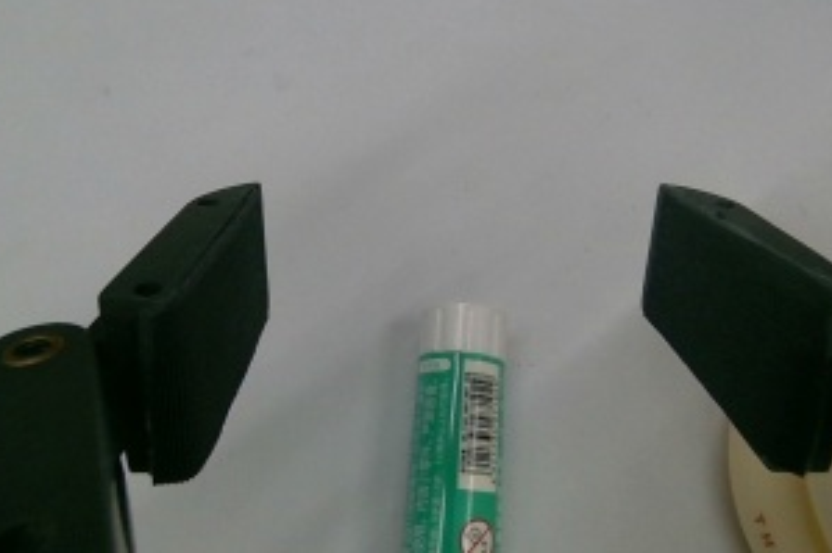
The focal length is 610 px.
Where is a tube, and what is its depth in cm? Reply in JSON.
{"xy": [460, 429], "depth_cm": 15.8}
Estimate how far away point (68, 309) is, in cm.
18.8
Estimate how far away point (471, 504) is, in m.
0.151
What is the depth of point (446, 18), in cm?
24.8
